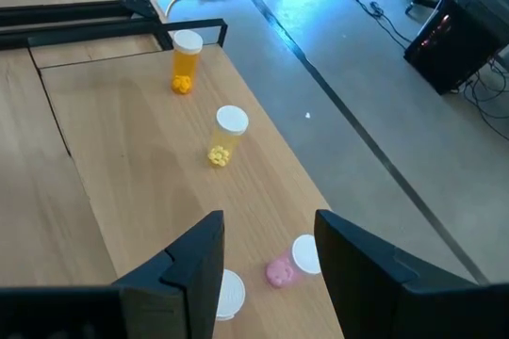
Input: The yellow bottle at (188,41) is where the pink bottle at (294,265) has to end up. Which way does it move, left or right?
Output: Left
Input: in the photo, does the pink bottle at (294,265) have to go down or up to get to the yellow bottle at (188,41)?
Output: Up
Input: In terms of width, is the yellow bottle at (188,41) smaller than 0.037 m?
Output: Yes
